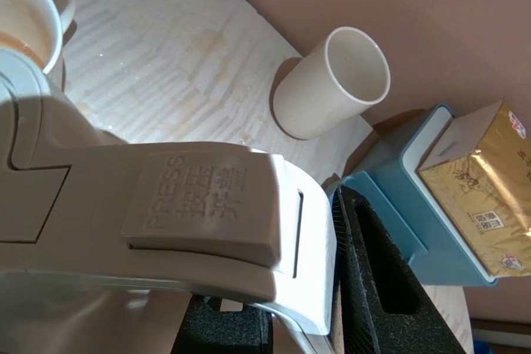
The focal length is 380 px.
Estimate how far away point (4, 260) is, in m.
0.065
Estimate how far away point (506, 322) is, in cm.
71.8
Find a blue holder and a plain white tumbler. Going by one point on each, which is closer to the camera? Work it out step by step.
Blue holder: at (408, 214), depth ≈ 37.2 cm
Plain white tumbler: at (330, 82), depth ≈ 30.8 cm
Comparison: 30.8 < 37.2
Closer to the camera: plain white tumbler
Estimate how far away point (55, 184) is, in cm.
7.3
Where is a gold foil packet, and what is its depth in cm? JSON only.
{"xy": [497, 191], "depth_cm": 31.0}
